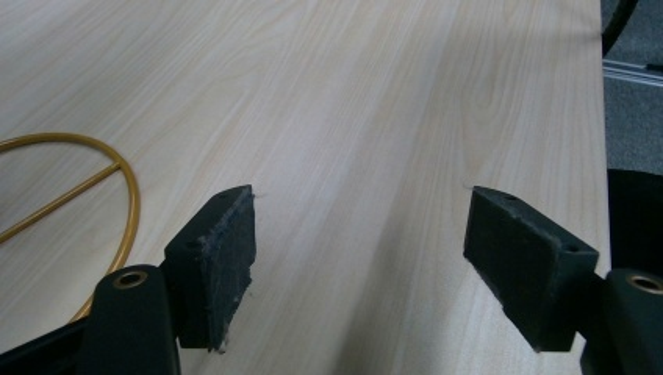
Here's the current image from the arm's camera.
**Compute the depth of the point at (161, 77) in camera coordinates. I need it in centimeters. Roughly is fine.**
Roughly 26 cm.

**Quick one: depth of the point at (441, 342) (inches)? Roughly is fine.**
Roughly 6 in.

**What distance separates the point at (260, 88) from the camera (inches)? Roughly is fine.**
Roughly 10 in.

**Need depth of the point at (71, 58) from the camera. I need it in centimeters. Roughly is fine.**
Roughly 27 cm.

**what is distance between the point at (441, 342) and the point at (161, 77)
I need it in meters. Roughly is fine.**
Roughly 0.26 m.

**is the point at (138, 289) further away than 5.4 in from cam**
No.

